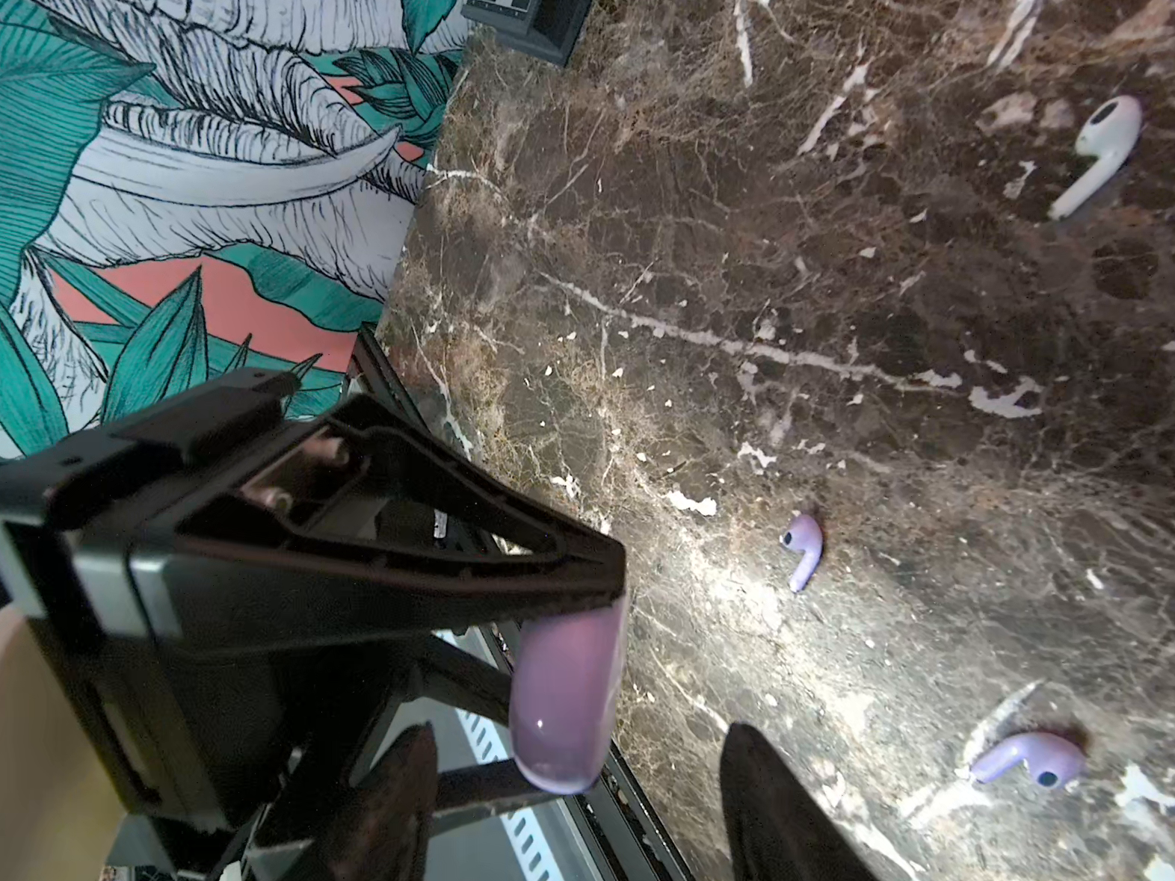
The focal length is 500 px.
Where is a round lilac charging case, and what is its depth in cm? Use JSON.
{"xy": [565, 699], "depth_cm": 9.9}
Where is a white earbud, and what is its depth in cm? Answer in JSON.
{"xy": [1101, 152], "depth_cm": 16.4}
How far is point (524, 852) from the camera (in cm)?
35.0
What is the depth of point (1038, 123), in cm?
18.1
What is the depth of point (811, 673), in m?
0.224
